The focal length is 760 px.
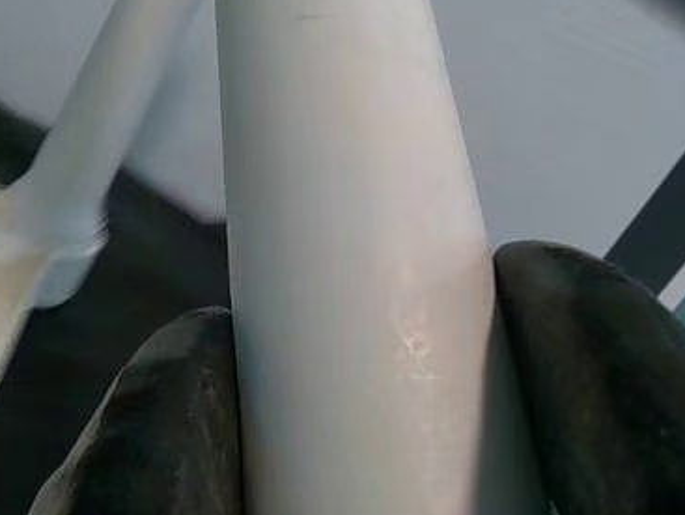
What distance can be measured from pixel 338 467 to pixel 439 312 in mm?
19

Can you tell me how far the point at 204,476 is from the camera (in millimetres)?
69

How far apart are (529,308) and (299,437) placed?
0.027 m

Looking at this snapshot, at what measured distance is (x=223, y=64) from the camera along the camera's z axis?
0.353ft

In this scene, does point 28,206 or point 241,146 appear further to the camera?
point 28,206

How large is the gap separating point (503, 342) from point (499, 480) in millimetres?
15

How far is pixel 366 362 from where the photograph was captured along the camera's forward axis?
79 mm

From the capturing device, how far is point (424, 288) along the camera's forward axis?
83 mm

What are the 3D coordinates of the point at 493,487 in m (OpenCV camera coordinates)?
(0.015, 0.022, 0.075)

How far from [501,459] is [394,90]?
0.151 ft

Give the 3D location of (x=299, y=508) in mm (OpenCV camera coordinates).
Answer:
(-4, 25, 76)

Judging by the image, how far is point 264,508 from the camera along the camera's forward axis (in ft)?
0.256

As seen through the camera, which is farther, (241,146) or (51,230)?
(51,230)

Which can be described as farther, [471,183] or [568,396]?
[471,183]

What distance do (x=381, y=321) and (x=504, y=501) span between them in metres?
0.021

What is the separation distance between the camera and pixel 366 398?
0.077m

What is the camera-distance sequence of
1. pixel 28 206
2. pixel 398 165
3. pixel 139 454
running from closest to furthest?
pixel 139 454 < pixel 398 165 < pixel 28 206

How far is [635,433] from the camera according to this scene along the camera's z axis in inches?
2.48

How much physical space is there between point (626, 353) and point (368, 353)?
0.082 feet

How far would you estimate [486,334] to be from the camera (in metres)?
0.083

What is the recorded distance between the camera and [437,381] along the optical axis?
0.079m

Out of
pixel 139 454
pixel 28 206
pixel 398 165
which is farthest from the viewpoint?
pixel 28 206

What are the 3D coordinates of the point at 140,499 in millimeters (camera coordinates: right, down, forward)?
(-16, 19, 61)
